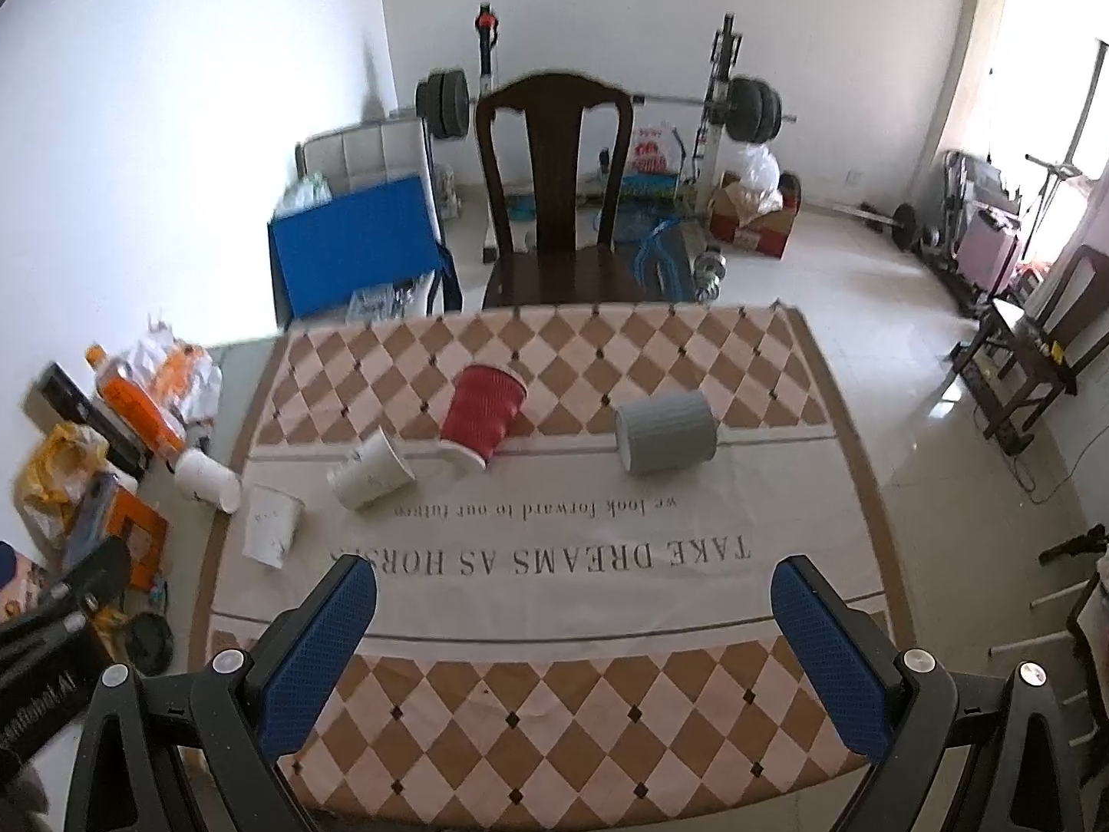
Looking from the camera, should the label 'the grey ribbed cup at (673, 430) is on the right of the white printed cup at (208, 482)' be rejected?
No

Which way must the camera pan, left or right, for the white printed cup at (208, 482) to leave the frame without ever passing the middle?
Right

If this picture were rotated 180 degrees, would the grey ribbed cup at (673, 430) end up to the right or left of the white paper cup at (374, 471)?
Left

